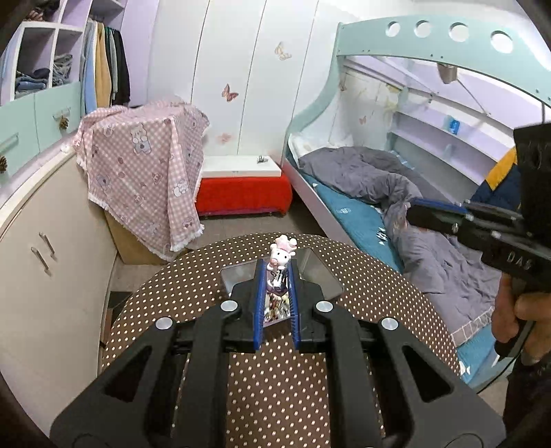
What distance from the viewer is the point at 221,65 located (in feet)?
3.91

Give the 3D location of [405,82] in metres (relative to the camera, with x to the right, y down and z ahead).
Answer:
(1.305, -1.324, 1.547)

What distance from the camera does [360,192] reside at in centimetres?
120.5

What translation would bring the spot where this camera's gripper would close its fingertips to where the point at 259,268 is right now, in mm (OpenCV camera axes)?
(-8, -7, -25)

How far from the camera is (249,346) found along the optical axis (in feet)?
0.22

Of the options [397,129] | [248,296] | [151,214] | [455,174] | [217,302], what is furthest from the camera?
[397,129]

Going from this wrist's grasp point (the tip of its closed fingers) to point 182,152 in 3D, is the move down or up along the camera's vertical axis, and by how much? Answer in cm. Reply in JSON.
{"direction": "up", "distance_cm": 28.9}

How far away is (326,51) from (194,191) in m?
1.47

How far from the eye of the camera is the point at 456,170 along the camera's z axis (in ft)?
3.99

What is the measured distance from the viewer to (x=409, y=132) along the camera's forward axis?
66.38 inches

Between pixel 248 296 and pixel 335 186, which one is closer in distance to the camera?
pixel 248 296

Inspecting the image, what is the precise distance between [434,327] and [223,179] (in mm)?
1338

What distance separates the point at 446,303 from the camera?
0.51 meters

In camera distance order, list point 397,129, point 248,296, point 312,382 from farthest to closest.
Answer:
point 397,129 > point 312,382 > point 248,296

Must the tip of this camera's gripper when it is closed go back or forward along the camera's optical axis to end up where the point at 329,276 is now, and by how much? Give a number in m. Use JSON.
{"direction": "forward", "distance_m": 0.150}

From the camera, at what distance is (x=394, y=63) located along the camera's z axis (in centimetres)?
107.2

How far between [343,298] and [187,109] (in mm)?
1154

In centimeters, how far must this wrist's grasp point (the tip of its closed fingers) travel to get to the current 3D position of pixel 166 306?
22.8

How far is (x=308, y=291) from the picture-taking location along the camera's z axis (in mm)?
88

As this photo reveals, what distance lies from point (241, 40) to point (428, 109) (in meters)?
1.70

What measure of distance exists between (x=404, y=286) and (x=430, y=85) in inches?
78.53

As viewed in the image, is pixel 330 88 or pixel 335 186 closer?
pixel 335 186

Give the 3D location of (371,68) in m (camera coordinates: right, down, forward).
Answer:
(0.839, -1.280, 1.415)

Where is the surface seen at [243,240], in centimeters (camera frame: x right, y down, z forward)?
(-6.3, 5.1, 40.6)

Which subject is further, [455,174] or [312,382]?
[455,174]

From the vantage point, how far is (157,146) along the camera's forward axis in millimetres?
742

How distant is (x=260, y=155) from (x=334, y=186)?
69.8cm
